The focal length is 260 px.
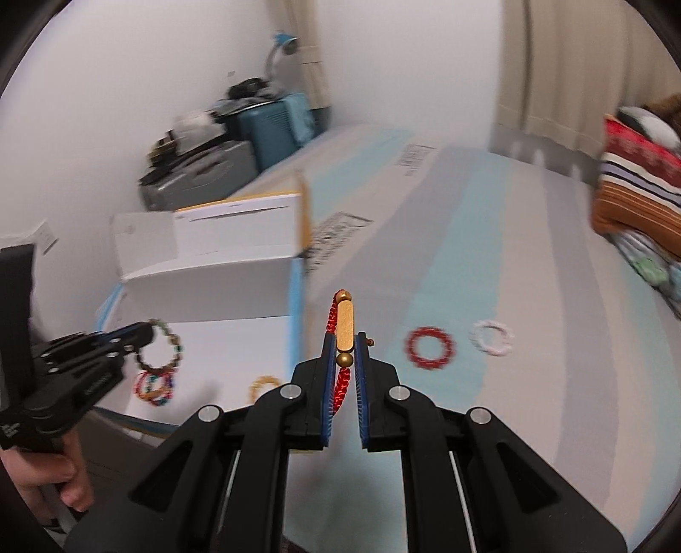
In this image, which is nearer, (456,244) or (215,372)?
(215,372)

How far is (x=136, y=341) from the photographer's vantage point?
0.531 feet

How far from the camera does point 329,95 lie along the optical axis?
3.550ft

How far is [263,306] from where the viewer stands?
40.7cm

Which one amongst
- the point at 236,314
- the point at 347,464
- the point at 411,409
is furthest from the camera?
the point at 236,314

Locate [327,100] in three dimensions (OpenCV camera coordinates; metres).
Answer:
(-0.098, -0.874, 1.083)

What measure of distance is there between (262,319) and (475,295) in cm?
37.9

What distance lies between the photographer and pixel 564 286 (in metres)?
0.44

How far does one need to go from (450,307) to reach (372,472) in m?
0.29

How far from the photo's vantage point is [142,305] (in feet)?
1.25

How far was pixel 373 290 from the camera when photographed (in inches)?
18.19

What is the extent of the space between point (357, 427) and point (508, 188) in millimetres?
855

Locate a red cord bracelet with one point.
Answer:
[344,327]

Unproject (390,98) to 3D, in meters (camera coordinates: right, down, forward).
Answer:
(0.199, -0.839, 1.016)

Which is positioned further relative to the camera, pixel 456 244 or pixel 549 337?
pixel 456 244

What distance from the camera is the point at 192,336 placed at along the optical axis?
0.40 metres

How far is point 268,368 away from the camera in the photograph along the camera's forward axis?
35.6cm

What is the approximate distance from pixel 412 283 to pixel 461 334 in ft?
0.44

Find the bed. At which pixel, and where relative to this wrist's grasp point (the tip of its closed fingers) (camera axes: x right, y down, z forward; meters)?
(531, 297), offset (0.360, 0.004, 0.293)
